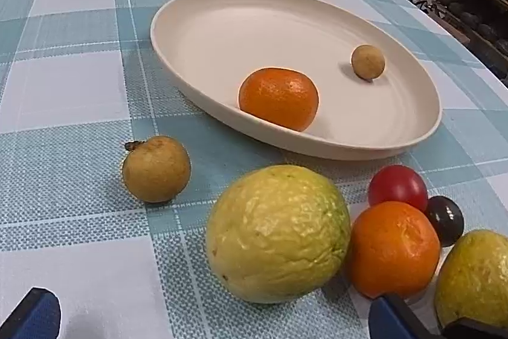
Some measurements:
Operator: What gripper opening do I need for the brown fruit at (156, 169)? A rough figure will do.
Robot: That'd be about 4 cm.
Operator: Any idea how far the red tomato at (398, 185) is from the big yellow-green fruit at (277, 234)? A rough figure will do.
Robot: That's roughly 10 cm.
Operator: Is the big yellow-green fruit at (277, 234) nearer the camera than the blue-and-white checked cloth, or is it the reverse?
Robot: The big yellow-green fruit.
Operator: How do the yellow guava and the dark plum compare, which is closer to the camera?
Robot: Pretty sure it's the yellow guava.
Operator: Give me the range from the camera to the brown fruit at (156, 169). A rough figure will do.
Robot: 18 cm.
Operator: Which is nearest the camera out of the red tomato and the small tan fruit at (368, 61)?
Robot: the red tomato
